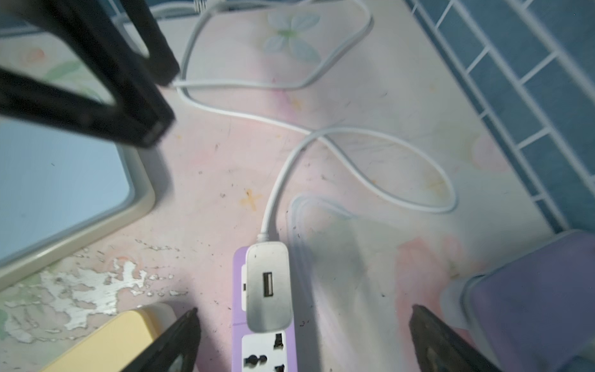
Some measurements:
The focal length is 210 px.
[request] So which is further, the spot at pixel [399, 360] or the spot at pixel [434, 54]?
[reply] the spot at pixel [434, 54]
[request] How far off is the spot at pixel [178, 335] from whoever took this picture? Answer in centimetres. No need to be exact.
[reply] 8 cm
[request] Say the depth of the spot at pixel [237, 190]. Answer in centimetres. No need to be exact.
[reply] 24 cm
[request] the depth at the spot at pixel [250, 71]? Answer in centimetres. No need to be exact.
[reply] 30 cm
